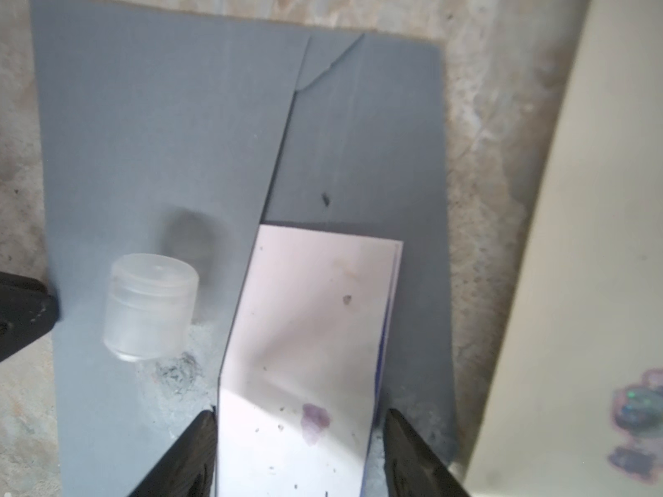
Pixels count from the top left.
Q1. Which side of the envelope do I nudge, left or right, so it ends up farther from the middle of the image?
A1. Right

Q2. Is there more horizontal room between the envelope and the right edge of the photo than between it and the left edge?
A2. Yes

